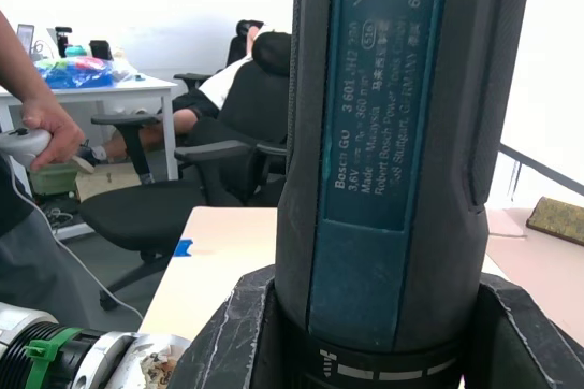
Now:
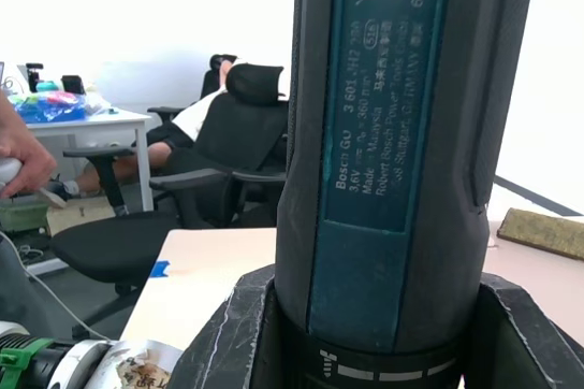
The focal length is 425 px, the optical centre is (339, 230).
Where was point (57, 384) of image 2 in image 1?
[83, 377]
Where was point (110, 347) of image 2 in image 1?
[134, 340]
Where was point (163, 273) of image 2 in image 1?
[187, 252]
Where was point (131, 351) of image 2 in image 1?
[154, 347]
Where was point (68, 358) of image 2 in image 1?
[94, 350]
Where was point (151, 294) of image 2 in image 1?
[175, 273]
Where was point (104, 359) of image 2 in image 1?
[128, 352]
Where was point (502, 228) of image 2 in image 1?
[533, 217]
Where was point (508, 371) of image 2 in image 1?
on the gripper
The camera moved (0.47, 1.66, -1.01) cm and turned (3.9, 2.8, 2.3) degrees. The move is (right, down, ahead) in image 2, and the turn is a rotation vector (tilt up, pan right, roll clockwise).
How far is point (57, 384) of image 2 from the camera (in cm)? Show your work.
Same point in image 1: (83, 377)
Lens distortion: small
Without the rotation = (83, 377) rotated by (-3.9, -2.8, -2.3) degrees = (53, 427)
Parallax in y = 427 − 384 = 43 px
Pixels from centre = 427 − 230 = 197 px
Depth = (focal length × move down − pixels from centre × move ahead) ÷ parallax = (425 × 1.66 − 197 × (-1.01)) ÷ 43 = (705.5 − (-198.97)) ÷ 43 = 904.47 ÷ 43 = 21.0 cm
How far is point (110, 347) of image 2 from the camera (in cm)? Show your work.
Same point in image 1: (134, 340)
Lens distortion: small
Without the rotation = (134, 340) rotated by (-3.9, -2.8, -2.3) degrees = (108, 384)
Parallax in y = 384 − 347 = 37 px
Pixels from centre = 384 − 230 = 154 px
Depth = (focal length × move down − pixels from centre × move ahead) ÷ parallax = (425 × 1.66 − 154 × (-1.01)) ÷ 37 = (705.5 − (-155.54)) ÷ 37 = 861.04 ÷ 37 = 23.3 cm
